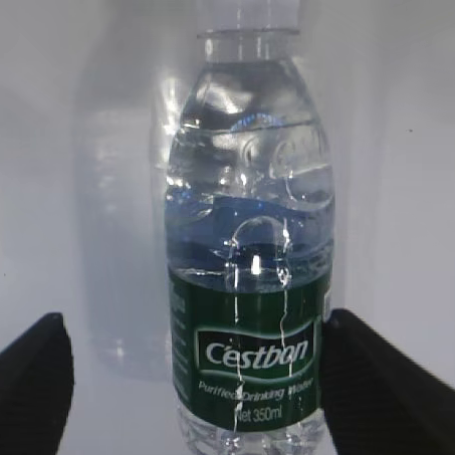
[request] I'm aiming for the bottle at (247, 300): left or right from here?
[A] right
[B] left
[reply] A
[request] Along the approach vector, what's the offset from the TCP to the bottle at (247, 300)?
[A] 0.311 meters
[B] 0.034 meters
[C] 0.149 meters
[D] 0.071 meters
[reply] B
